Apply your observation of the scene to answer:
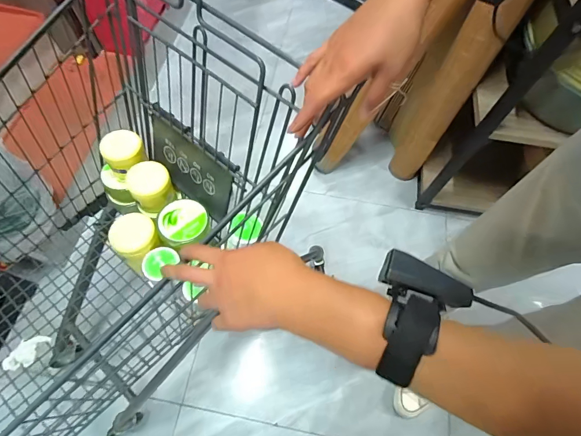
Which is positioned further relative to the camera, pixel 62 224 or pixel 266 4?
pixel 266 4

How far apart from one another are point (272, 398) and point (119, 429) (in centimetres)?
42.3

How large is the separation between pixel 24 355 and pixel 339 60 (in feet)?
2.46

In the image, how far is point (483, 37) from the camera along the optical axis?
84.4 cm

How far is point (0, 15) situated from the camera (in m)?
1.15

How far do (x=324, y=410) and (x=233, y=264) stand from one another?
91.1cm

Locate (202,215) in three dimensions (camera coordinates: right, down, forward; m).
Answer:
(-0.172, -0.005, 0.658)

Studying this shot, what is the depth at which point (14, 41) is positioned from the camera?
3.719 feet

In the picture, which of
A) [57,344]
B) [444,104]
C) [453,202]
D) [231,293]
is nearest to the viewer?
[231,293]

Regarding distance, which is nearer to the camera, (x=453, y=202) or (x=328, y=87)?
(x=328, y=87)

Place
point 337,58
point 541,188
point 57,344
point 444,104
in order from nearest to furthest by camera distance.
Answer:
point 337,58 < point 541,188 < point 57,344 < point 444,104

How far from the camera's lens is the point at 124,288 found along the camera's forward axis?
0.73 meters

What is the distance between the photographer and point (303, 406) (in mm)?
1027

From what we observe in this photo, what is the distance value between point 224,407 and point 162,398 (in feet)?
0.65

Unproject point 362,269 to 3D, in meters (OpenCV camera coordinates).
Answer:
(0.251, 0.181, 1.190)

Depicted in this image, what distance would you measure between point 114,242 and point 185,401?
660 millimetres

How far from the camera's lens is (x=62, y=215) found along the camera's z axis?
2.465ft

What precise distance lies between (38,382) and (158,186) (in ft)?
1.41

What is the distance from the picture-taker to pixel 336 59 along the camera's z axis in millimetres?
354

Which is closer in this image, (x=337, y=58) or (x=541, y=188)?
(x=337, y=58)

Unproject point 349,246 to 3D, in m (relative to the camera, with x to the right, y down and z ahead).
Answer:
(0.214, 0.103, 1.245)

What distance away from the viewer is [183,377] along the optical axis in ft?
3.50

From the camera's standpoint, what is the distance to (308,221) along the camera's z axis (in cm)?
126.7
